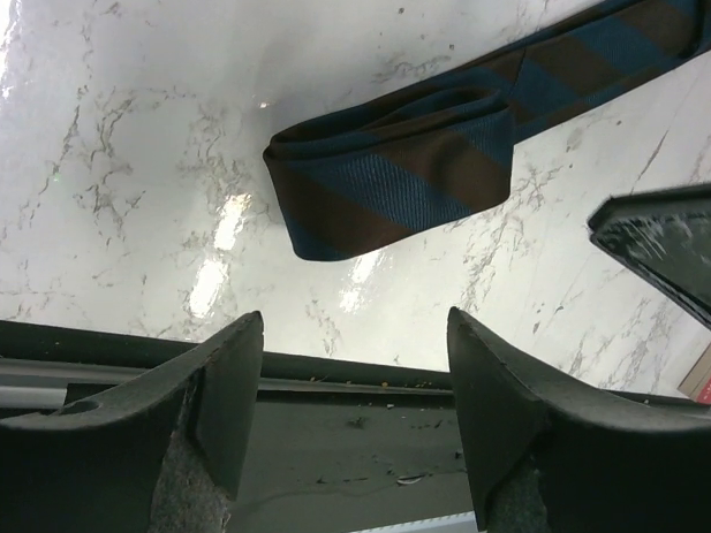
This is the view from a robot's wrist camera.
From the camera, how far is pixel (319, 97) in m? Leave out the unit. 0.186
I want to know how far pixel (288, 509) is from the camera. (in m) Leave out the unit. 0.288
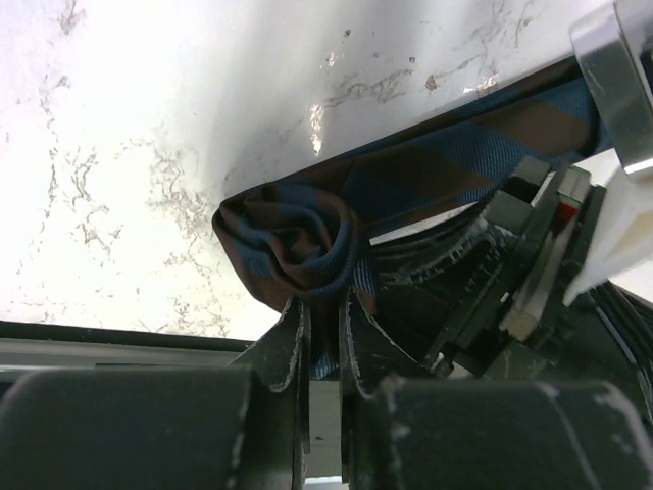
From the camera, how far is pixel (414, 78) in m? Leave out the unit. 0.174
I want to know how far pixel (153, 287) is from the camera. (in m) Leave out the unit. 0.201
